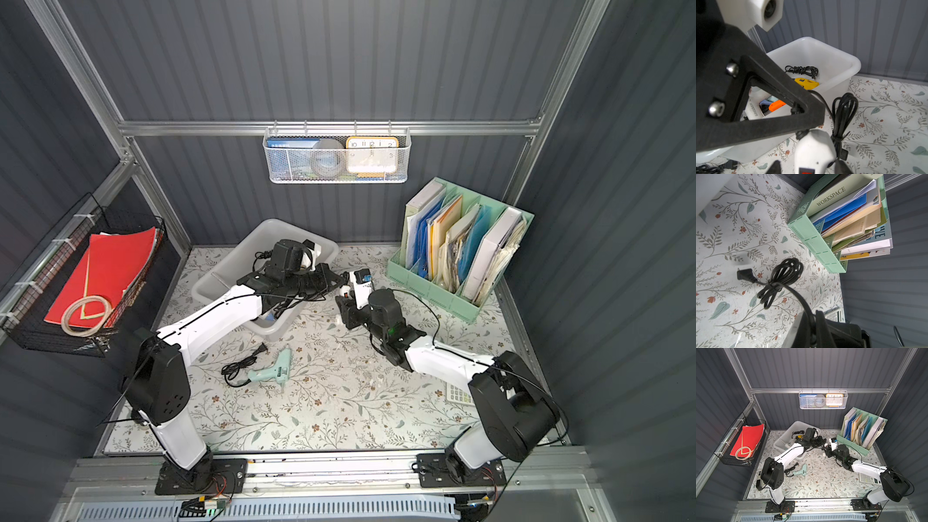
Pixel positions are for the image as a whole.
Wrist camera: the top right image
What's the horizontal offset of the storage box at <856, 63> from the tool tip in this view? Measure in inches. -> right: 4.4 inches
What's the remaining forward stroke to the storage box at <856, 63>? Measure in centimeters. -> 23.6 centimeters
